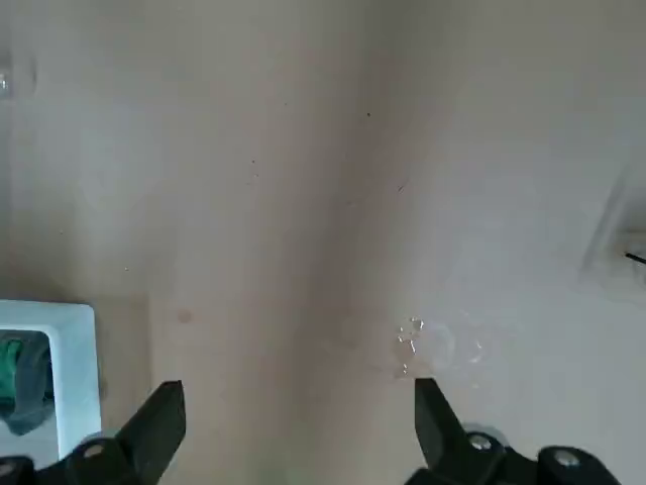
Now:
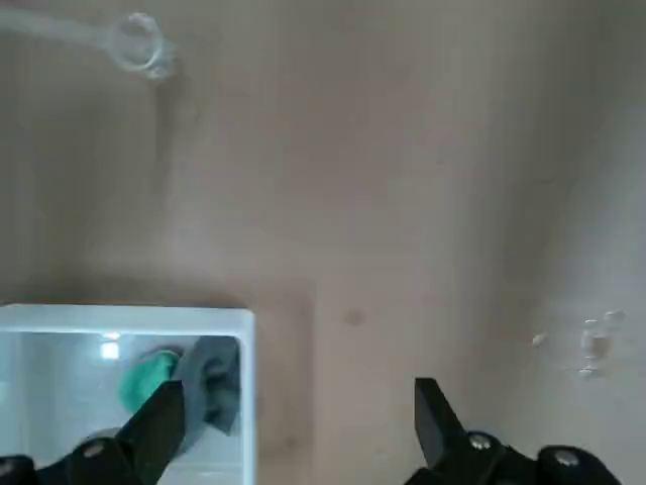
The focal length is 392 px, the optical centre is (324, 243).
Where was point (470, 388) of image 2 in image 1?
[290, 381]
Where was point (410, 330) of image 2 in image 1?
[232, 329]
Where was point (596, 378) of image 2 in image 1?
[403, 378]
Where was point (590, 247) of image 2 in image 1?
[392, 263]
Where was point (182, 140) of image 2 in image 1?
[19, 156]
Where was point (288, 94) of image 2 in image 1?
[110, 119]
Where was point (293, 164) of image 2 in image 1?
[119, 180]
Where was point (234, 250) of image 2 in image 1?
[73, 253]
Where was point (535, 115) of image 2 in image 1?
[334, 144]
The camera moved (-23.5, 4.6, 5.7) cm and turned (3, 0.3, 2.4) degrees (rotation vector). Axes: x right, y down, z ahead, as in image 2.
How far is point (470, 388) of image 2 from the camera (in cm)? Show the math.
Same point in image 1: (290, 381)
Lens distortion: small
Corrected for the turn = (290, 381) rotated by (-3, -0.3, -2.4) degrees = (294, 406)
Shift in x = 294 - 470 = -176 px
Pixels from centre = 294 - 324 = -30 px
Depth = (focal length × move right - pixels from centre × move ahead) / shift = (392 × (-23.5) - (-30) × 5.7) / (-176) = (-9212 - (-171)) / (-176) = -9041 / (-176) = 51.4 cm
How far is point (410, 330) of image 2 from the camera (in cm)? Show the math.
Same point in image 1: (232, 329)
Lens distortion: small
Corrected for the turn = (232, 329) rotated by (-3, -0.3, -2.4) degrees = (233, 355)
Shift in x = 233 - 410 = -177 px
Pixels from centre = 233 - 324 = -91 px
Depth = (focal length × move right - pixels from centre × move ahead) / shift = (392 × (-23.5) - (-91) × 5.7) / (-177) = (-9212 - (-518.7)) / (-177) = -8693.3 / (-177) = 49.1 cm
